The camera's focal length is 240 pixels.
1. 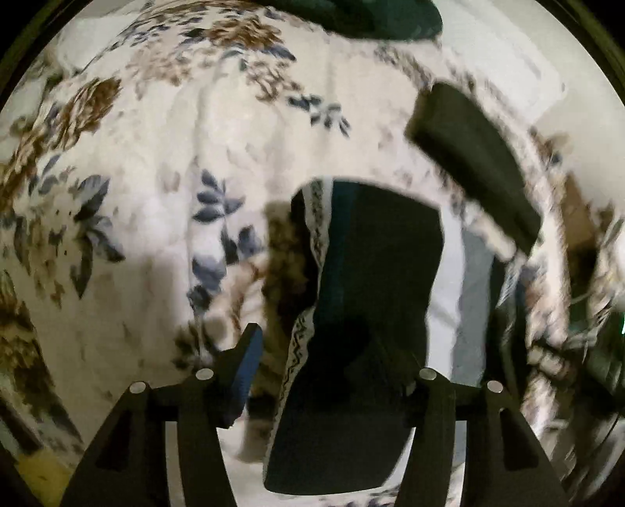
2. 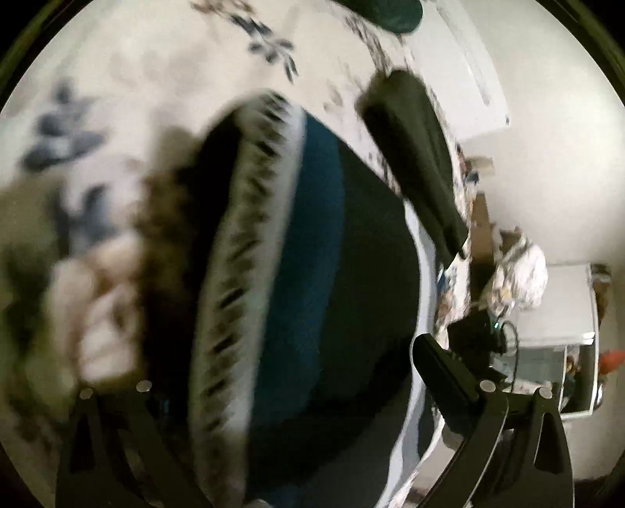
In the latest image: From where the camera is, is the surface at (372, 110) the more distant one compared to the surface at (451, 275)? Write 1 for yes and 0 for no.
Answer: 0
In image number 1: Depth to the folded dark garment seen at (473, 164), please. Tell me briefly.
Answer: 0.259 m or so.
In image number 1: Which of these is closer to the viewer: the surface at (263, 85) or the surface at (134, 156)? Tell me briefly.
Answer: Closer: the surface at (134, 156)
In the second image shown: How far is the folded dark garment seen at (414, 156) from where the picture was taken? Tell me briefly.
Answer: About 0.245 m from the camera.
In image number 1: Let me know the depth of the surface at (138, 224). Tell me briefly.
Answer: 0.153 m from the camera.
